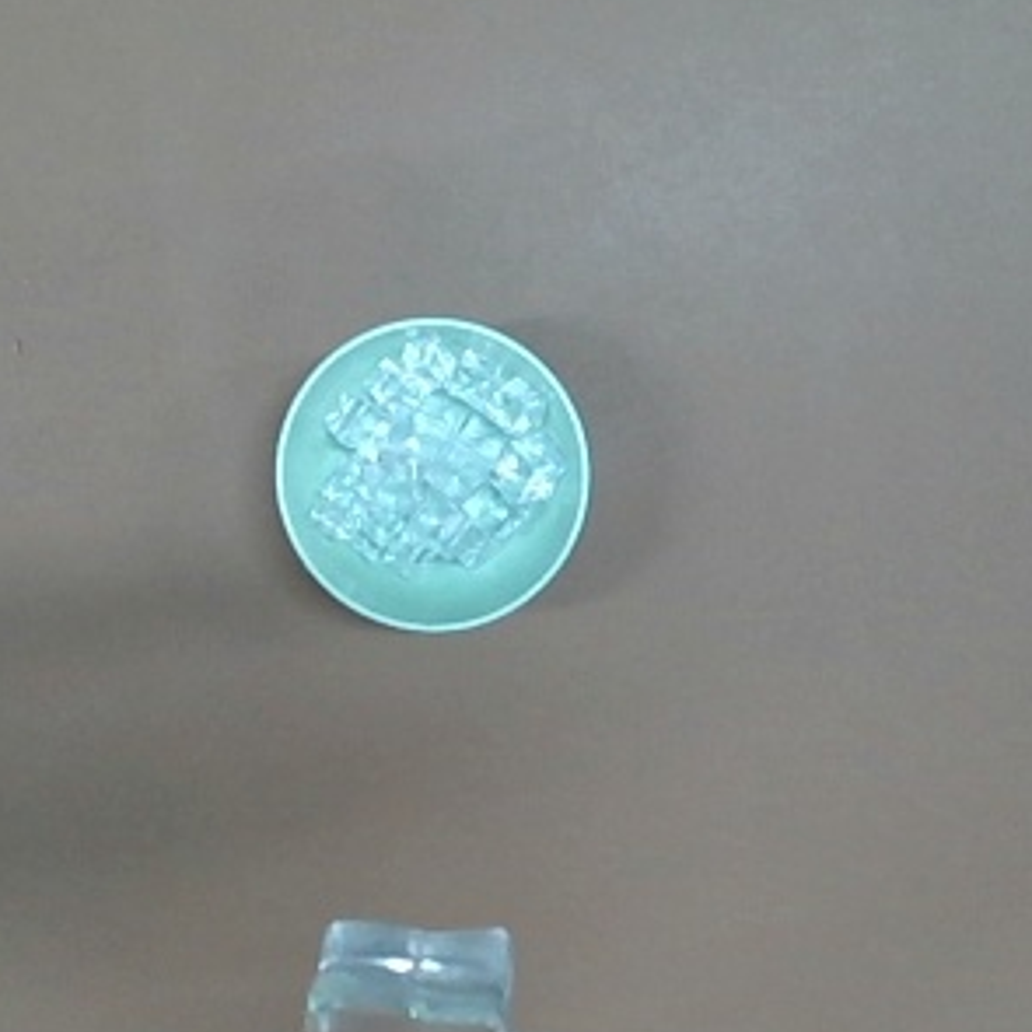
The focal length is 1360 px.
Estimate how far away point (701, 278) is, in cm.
61.1
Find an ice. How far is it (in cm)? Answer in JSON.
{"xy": [404, 1002], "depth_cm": 15.7}
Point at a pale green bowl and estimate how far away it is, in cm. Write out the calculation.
Position in the image: (442, 596)
Edge pixels: (278, 475), (589, 475)
Span in the image = 589 − 278 = 311 px
True span ≈ 13.5 cm
Distance = focal length × true span / span in the image = 1360 × 13.5 / 311 = 59.0 cm
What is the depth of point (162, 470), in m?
0.633
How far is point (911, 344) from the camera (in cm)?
61.5
